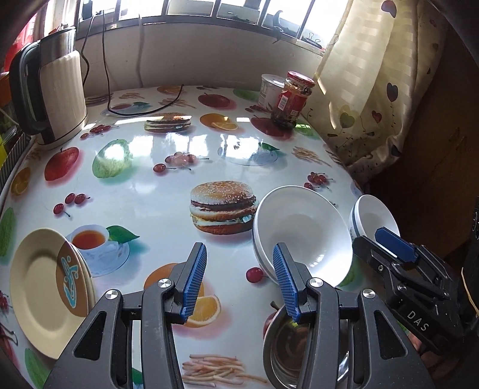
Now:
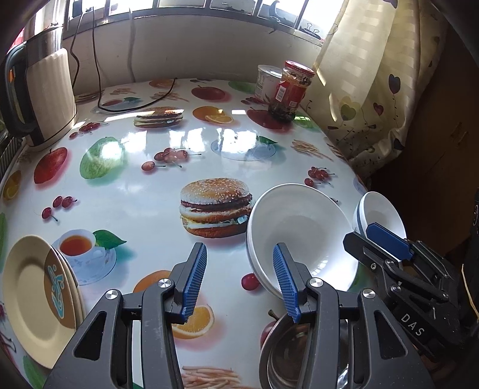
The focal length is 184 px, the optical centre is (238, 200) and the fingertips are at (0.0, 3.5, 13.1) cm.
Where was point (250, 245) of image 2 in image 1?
[256, 240]
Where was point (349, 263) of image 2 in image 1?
[344, 258]
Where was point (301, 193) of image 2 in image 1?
[302, 194]
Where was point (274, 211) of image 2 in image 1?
[279, 210]
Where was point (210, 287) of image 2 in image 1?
[217, 279]
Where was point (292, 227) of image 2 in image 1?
[294, 225]
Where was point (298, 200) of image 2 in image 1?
[300, 200]
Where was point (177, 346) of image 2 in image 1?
[185, 337]
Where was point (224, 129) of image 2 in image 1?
[228, 135]
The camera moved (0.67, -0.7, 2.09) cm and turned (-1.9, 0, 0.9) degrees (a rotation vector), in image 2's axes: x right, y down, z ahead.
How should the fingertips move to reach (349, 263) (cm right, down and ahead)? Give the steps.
In image 1: (344, 258)
Lens distortion: too large to triangulate
Estimated depth ≈ 13.9 cm
Right of the camera ≈ 10.2 cm
Down from the camera ≈ 5.7 cm
Offset = (right, down, depth) − fingertips = (10.2, 5.7, 13.9) − (0.0, 3.5, 13.1) = (10.2, 2.2, 0.8) cm
Between the fingers? no
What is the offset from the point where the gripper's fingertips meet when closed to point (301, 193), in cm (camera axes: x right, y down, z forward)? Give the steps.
In image 1: (302, 194)
Lens distortion: small
Without the rotation = (302, 194) rotated by (1.9, 0, -0.9) degrees = (302, 187)
Shift in y = 187 − 193 = -6 px, too small to triangulate
Estimated depth ≈ 16.7 cm
Right of the camera ≈ 6.0 cm
Down from the camera ≈ -0.7 cm
Offset = (right, down, depth) − fingertips = (6.0, -0.7, 16.7) − (0.0, 3.5, 13.1) = (6.0, -4.2, 3.6) cm
Between the fingers? no
